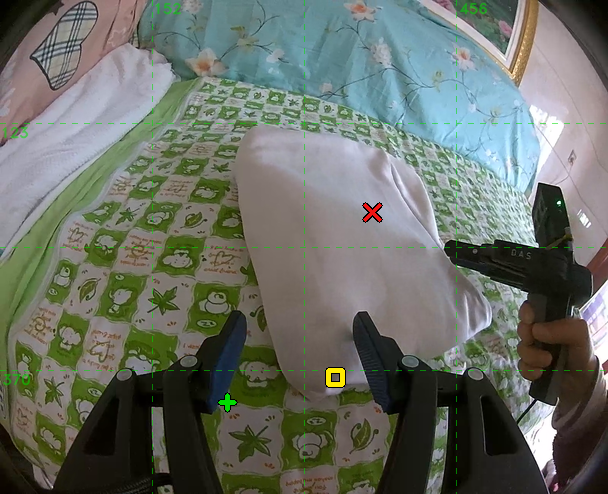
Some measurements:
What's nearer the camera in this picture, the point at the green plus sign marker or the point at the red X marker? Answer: The point at the green plus sign marker.
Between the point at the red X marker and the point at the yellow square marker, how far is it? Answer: 0.160 m.
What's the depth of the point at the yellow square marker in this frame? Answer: 0.131 m.
